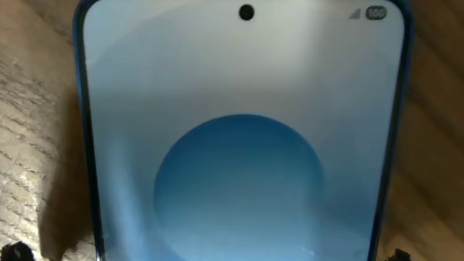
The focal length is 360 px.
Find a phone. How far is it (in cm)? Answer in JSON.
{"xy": [244, 77], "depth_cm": 8.3}
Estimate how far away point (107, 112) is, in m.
0.09
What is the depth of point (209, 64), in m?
0.08
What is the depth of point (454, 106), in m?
0.10
